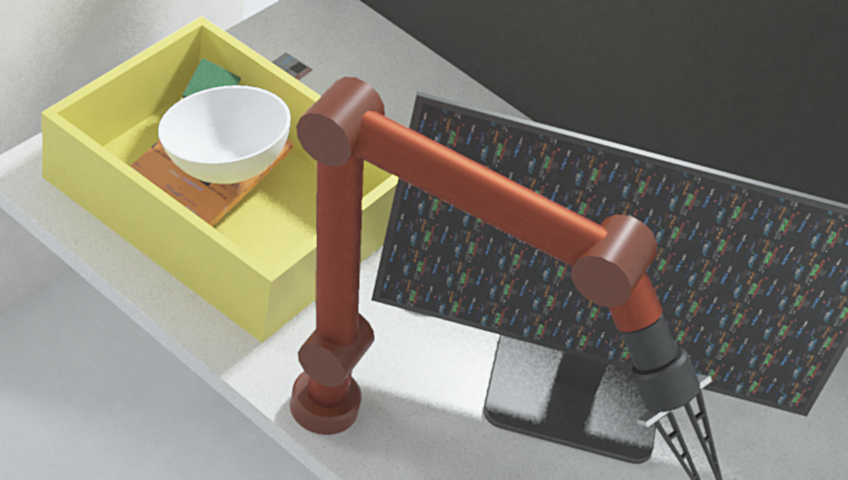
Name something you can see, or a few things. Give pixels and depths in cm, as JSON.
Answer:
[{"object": "bowl", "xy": [225, 133], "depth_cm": 213.1}]

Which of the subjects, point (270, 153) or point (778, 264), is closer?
point (778, 264)

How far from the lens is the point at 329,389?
1.880 m

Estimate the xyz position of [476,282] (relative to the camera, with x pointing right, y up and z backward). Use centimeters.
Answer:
(6.4, -5.2, -191.1)

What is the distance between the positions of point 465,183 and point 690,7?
0.625 m

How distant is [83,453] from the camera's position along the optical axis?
255.7 cm

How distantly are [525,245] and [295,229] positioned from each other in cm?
41.3

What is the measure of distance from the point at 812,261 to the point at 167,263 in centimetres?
81.6

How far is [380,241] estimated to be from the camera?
7.012 ft

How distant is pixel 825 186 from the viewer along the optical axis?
2074 mm

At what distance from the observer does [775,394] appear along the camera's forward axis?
194.6cm

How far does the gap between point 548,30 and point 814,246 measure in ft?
2.112

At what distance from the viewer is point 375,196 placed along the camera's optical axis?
6.704ft

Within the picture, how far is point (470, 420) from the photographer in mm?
1974

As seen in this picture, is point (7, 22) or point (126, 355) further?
point (126, 355)

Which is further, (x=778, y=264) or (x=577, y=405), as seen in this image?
(x=577, y=405)

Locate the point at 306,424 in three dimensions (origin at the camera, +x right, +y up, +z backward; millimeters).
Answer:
(-142, -224, -1910)

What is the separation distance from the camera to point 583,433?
6.487 feet
